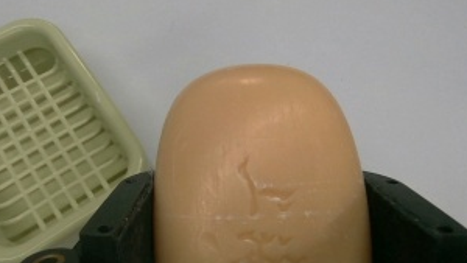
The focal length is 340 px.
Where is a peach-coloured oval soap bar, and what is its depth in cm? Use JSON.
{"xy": [263, 231], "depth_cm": 7.5}
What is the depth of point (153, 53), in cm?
22.0
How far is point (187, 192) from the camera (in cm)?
7.8
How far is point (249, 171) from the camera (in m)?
0.076
